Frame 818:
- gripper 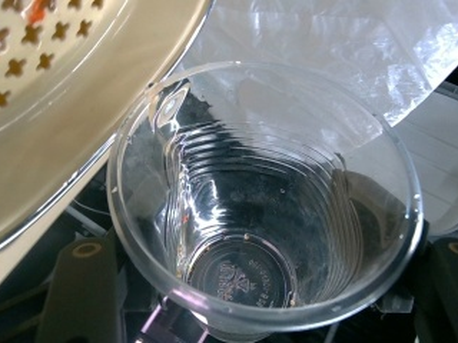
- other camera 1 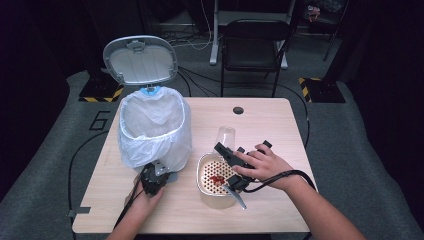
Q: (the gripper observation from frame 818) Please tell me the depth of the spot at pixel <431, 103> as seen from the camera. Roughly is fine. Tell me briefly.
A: The depth is 373 mm.
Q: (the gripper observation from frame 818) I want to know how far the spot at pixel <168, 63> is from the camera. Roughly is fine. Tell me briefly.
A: I'd say 113 mm.
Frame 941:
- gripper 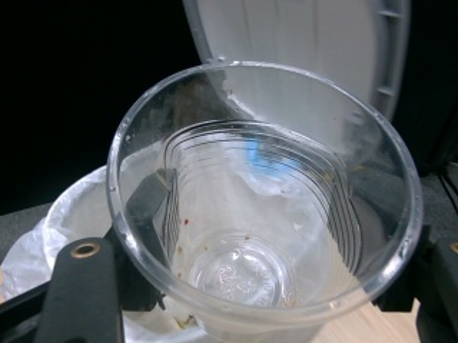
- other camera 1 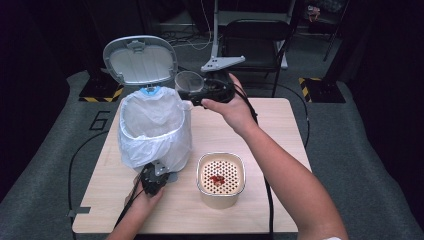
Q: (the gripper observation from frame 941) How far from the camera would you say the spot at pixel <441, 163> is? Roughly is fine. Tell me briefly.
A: 1609 mm or so.
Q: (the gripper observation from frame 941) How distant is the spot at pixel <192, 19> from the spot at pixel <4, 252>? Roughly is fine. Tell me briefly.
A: The distance is about 1345 mm.
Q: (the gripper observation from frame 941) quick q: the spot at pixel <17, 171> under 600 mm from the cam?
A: no
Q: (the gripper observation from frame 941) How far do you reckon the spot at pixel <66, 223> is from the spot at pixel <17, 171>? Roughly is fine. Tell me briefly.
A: approx 883 mm
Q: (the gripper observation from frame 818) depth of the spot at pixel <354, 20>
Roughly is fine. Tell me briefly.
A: It's roughly 166 mm from the lens.
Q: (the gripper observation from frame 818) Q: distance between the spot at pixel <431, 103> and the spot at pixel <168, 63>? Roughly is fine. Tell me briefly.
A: roughly 374 mm
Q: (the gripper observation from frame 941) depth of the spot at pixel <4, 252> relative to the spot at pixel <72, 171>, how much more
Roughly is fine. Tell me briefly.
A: 195 mm.
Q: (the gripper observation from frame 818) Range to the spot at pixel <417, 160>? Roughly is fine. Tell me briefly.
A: It's 358 mm away.
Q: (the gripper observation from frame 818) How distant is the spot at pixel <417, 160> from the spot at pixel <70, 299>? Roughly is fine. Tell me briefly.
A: About 392 mm.
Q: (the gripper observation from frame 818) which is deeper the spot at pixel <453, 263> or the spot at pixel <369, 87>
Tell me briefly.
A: Looks like the spot at pixel <369, 87>.
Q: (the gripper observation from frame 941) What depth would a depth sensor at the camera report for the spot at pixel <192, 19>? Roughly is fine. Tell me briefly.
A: The camera is 296 mm from the spot at pixel <192, 19>.
